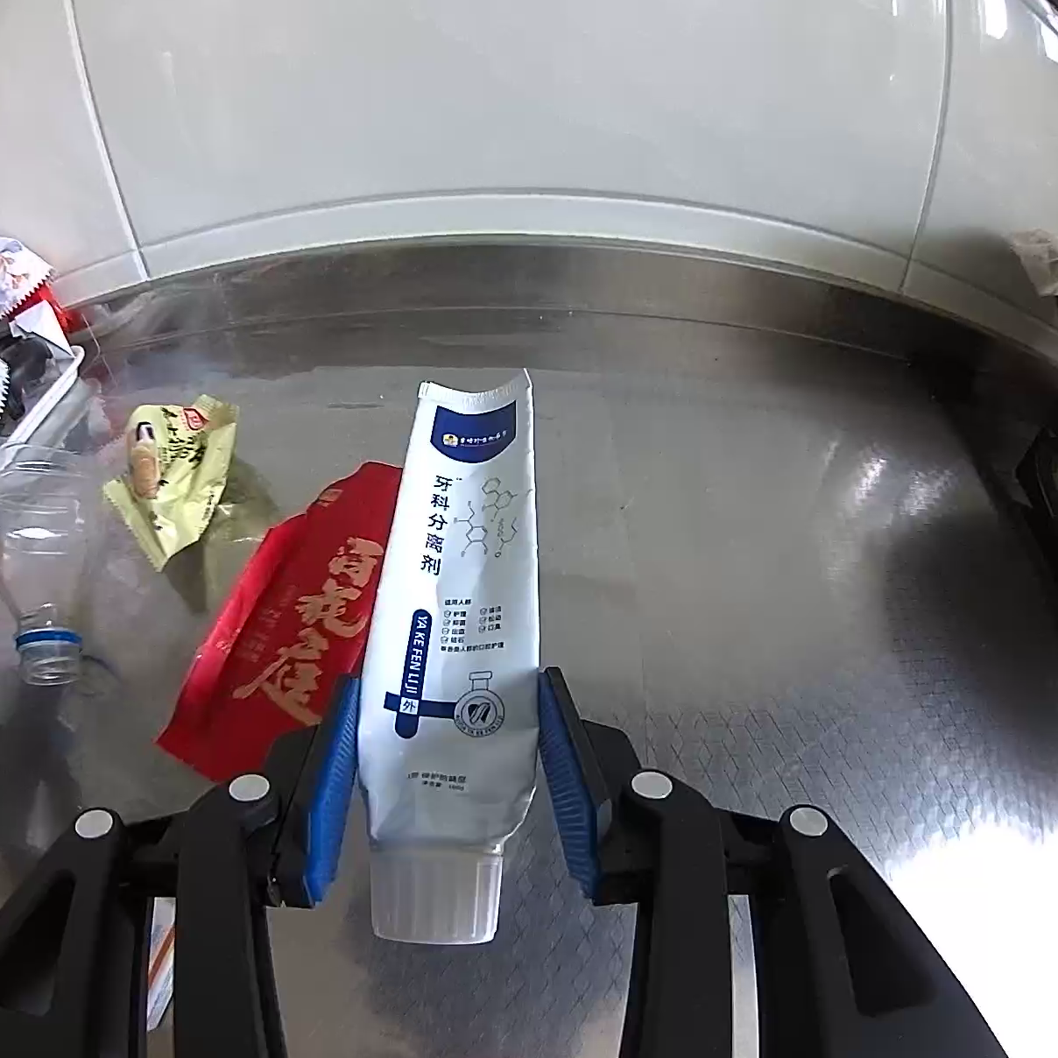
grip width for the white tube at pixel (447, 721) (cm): 4.0
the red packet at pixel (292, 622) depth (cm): 17.8
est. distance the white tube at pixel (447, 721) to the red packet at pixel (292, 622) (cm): 8.5
